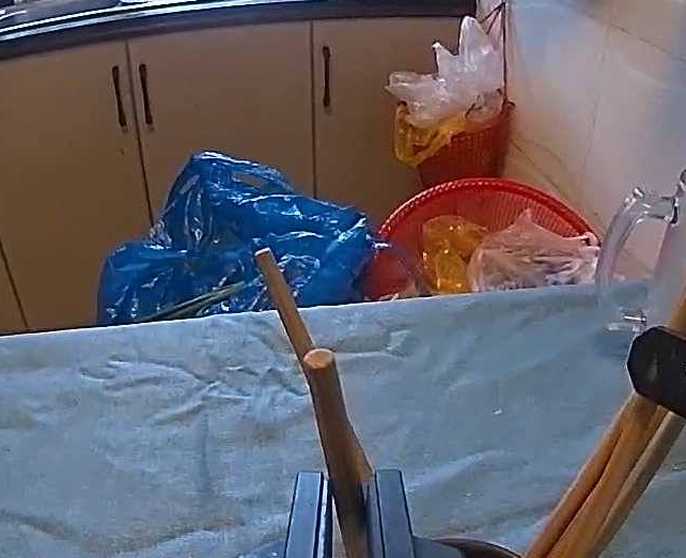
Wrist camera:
Please verify whether the lens is less than 200 millimetres from the blue-grey cloth at pixel (35, 465). True or false?
Answer:
false
Roughly how far is the spot at pixel (99, 86) from the blue-grey cloth at pixel (35, 465) in the actual scene, in mm?
Answer:
1039 millimetres
Between the spot at pixel (5, 281) and the spot at pixel (517, 423), what's closest to the camera?
Answer:
the spot at pixel (517, 423)
Taking depth into account, what's the distance between the spot at pixel (517, 423) and the spot at pixel (448, 133), in mm?
Answer:
808 millimetres
